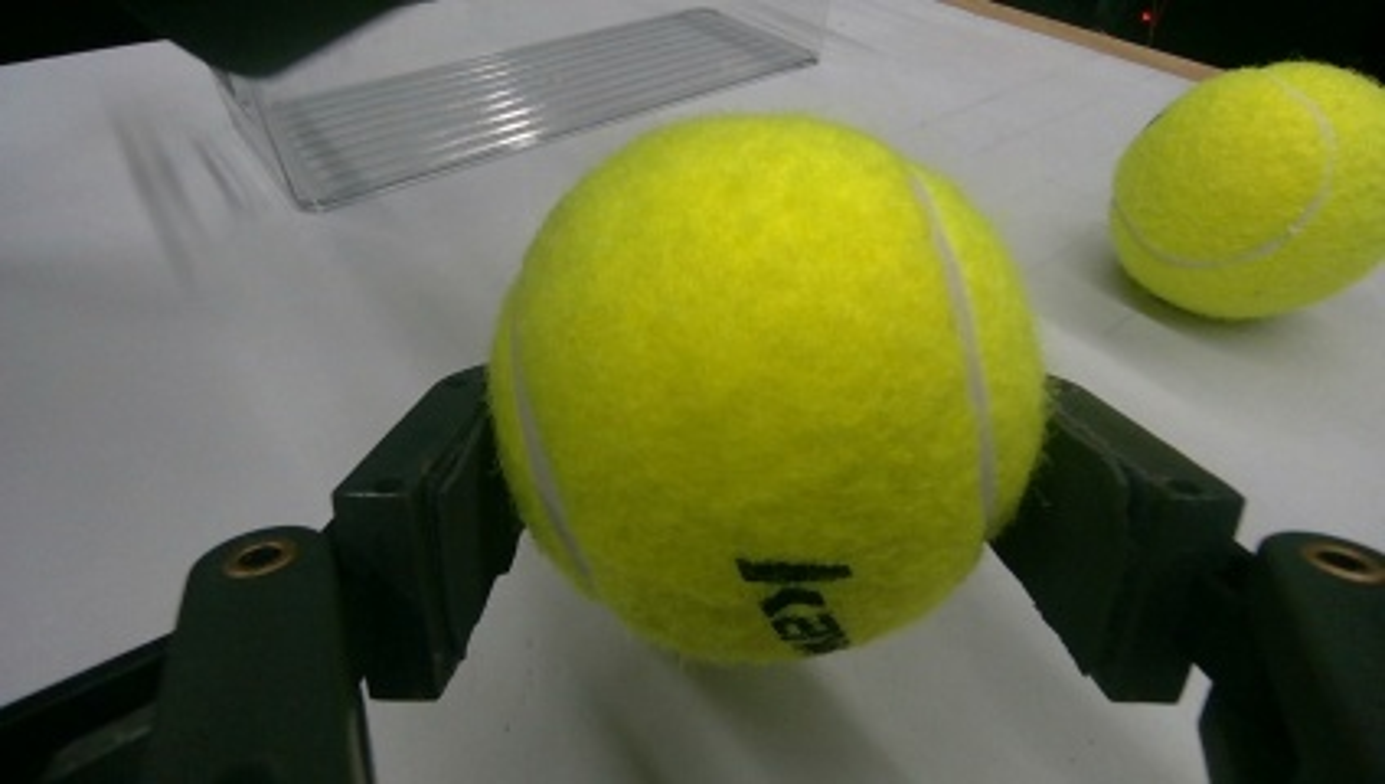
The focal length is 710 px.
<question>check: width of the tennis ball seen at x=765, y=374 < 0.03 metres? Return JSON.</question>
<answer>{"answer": false}</answer>
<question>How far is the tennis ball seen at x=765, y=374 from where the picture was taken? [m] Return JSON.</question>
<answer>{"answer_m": 0.050}</answer>
